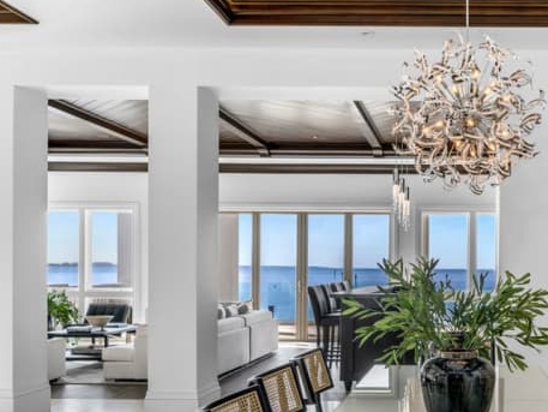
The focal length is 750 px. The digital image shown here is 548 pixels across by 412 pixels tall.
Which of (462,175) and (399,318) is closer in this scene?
(399,318)

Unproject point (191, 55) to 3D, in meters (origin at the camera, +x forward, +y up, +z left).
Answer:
(5.88, 1.08, 0.54)

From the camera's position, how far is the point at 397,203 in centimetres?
999

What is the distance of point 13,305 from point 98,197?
6.97 meters

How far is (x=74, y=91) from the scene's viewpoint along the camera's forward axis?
249 inches

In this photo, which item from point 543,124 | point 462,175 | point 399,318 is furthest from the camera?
point 543,124

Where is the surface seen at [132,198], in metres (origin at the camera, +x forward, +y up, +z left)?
(12.75, 0.09, 2.07)

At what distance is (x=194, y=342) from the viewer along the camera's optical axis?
5.68 m

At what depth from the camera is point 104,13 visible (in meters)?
5.12

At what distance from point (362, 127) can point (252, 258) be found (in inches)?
172

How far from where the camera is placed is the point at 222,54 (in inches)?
229

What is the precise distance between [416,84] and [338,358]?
6.12 m

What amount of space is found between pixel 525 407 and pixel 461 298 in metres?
0.55

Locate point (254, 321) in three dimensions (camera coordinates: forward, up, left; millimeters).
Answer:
(9079, -1358, 173)

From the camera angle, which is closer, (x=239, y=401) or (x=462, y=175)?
(x=239, y=401)

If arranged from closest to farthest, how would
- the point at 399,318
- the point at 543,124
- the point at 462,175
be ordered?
the point at 399,318 → the point at 462,175 → the point at 543,124

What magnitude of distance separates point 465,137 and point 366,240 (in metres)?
8.97

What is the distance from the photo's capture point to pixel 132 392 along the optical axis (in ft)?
23.8

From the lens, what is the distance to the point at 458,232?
38.2 feet

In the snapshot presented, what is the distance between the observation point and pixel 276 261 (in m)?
12.4

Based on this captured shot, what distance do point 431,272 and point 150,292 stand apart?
11.3ft

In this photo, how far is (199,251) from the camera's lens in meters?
5.79
